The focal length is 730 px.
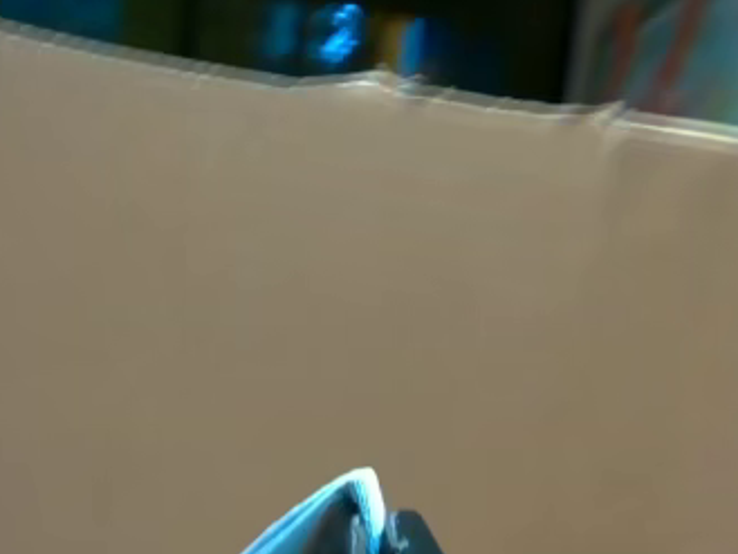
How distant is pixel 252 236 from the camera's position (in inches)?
16.63

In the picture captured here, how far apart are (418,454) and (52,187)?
10.94 inches

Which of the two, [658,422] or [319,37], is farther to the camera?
[319,37]

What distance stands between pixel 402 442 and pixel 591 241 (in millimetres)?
181

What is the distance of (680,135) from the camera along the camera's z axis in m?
0.47

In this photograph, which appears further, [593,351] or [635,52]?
[635,52]

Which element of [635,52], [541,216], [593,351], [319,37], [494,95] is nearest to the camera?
[541,216]

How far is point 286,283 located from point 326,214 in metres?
0.05

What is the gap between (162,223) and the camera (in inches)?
16.12

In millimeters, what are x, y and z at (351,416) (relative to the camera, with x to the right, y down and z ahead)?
(-11, 89, 468)

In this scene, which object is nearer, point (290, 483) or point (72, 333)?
point (72, 333)

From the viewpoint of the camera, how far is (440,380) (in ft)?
1.56

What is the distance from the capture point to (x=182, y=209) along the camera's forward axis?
0.41 metres

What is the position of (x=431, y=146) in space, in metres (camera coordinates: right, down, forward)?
(0.037, -0.077, 0.432)

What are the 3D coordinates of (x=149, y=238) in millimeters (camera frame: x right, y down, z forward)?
(-123, -21, 410)

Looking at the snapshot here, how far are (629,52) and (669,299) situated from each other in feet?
5.60

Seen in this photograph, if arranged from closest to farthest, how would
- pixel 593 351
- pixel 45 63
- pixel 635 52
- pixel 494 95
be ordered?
pixel 45 63, pixel 593 351, pixel 635 52, pixel 494 95

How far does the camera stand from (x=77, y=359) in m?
0.42

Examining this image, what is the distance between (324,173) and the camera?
42.2cm

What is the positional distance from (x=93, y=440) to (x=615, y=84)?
6.470ft

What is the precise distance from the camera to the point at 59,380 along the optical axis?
1.379 ft

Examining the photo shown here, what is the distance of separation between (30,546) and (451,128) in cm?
35.9

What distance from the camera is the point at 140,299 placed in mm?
418
